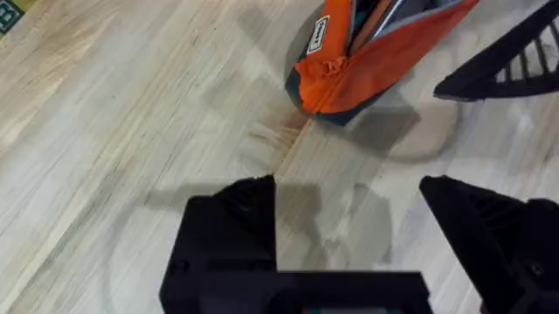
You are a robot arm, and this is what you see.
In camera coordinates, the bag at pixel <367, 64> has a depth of 27 centimetres.
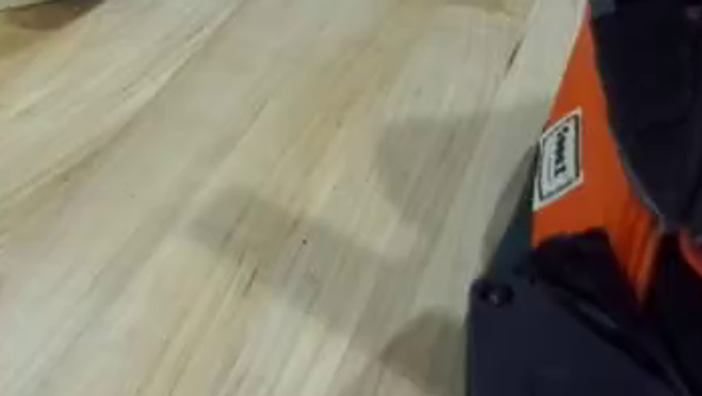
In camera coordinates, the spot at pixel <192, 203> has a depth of 28 centimetres.
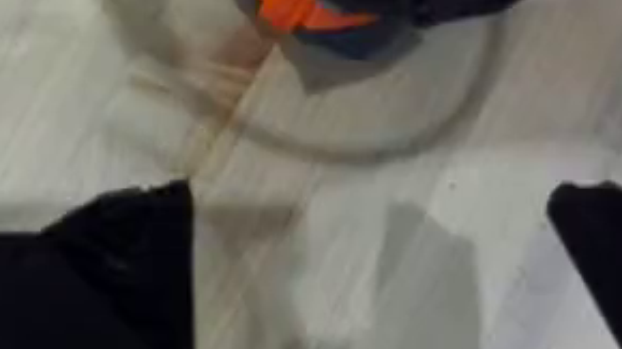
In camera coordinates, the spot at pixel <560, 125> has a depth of 36 centimetres.
